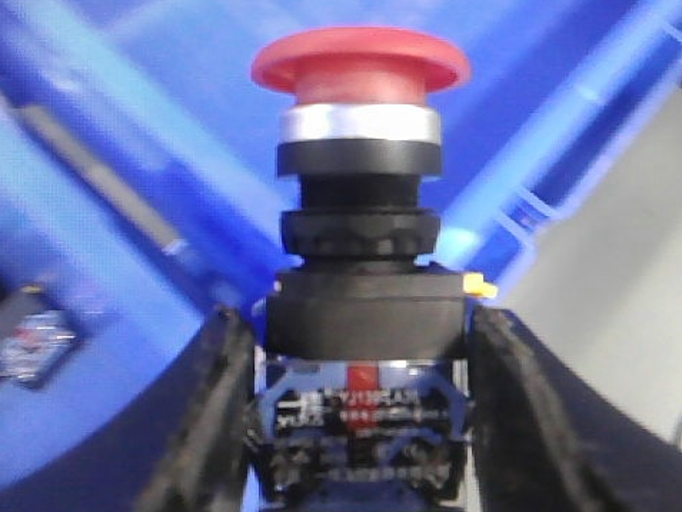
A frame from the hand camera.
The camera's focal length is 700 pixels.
What distance is the spot at pixel (x=299, y=401) from the camera at?
Answer:
4.6 inches
what is distance of the spot at pixel (x=112, y=511) to the camera
Answer:
2.6 inches
What's the depth of the spot at pixel (x=87, y=269) in this frame?
Answer:
9.4 inches
The spot at pixel (x=353, y=353) and the spot at pixel (x=624, y=505): which of them is farther from the lens?
Answer:
The spot at pixel (x=353, y=353)
how far away is the spot at pixel (x=389, y=213) from the camera in this shot
Answer:
4.5 inches
What's the distance to the spot at pixel (x=255, y=313) from the camera position?
Answer:
5.0 inches
Please determine how far apart the spot at pixel (x=389, y=213) and the spot at pixel (x=353, y=353) are.
Answer:
0.9 inches
